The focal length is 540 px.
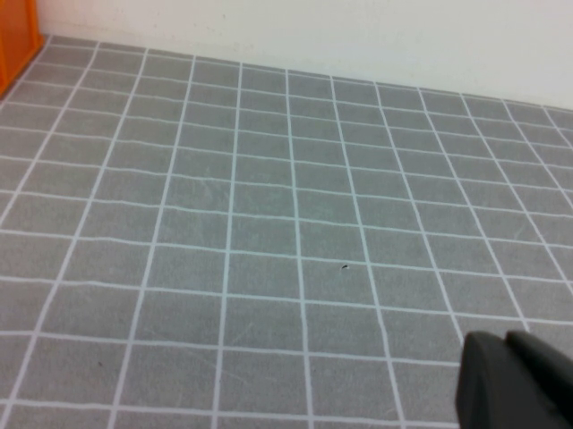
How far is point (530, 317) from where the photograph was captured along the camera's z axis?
0.378 metres

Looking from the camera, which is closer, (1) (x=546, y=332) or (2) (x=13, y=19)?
(1) (x=546, y=332)

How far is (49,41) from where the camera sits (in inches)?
21.86

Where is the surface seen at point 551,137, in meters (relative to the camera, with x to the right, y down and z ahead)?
(0.286, -0.096, 0.586)

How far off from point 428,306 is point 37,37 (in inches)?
17.36

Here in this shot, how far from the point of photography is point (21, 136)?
1.417 ft

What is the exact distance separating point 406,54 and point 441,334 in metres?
0.355

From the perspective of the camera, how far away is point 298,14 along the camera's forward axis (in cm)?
56.4

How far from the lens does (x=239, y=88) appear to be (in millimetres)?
552

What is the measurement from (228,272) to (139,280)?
5.7 centimetres

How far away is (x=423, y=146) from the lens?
1.733 ft

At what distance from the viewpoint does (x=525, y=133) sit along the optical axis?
0.582 metres

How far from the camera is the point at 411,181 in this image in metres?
0.478

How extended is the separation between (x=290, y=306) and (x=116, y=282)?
0.360 feet

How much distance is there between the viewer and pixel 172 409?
284 millimetres

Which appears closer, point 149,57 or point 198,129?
point 198,129

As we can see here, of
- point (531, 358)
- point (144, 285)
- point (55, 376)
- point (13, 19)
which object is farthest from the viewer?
point (13, 19)

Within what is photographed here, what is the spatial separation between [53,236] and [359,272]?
20.8cm

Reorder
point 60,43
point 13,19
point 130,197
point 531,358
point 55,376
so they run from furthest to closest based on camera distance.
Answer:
1. point 60,43
2. point 13,19
3. point 130,197
4. point 55,376
5. point 531,358

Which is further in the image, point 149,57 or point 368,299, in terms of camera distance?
point 149,57

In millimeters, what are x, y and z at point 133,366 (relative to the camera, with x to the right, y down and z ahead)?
(-82, 77, 298)

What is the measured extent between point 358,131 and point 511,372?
449mm

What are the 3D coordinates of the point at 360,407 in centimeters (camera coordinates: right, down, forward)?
(4.2, 10.1, 30.3)
